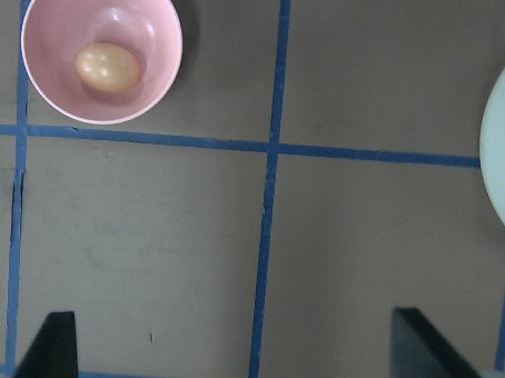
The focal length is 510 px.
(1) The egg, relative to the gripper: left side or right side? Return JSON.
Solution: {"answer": "left"}
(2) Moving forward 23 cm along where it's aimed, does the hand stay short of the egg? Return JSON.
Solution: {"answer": true}
